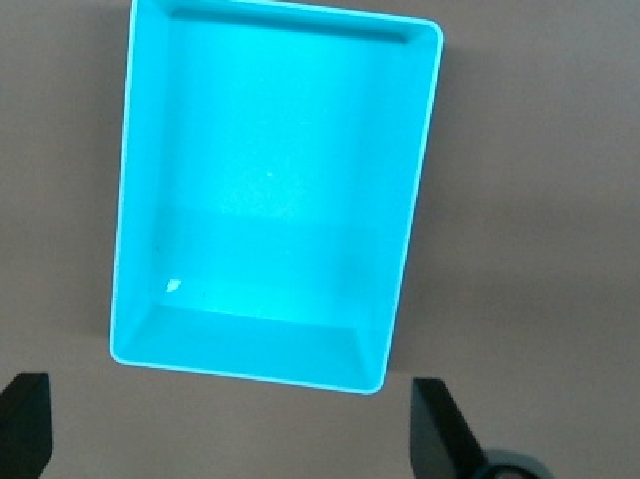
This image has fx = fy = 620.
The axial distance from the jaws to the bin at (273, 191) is 43.3 cm.
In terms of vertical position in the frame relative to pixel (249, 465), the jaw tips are further up.
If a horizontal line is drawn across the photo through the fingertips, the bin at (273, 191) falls above it.
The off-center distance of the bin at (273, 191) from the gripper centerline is 1.2 cm to the right.
